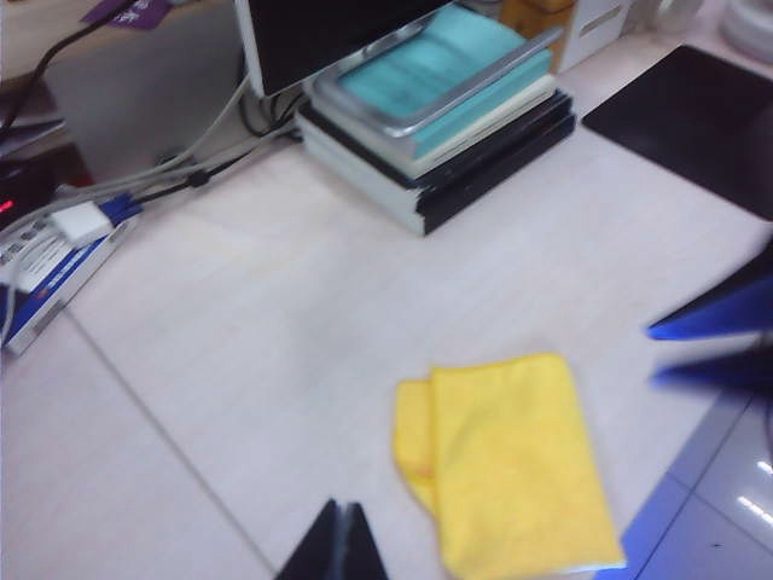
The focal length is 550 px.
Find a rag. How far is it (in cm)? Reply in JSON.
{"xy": [507, 464], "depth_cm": 43.6}
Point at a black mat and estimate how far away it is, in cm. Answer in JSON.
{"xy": [687, 121], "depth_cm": 76.1}
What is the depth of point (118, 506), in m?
0.423
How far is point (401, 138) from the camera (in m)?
0.572
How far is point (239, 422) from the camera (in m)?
0.469
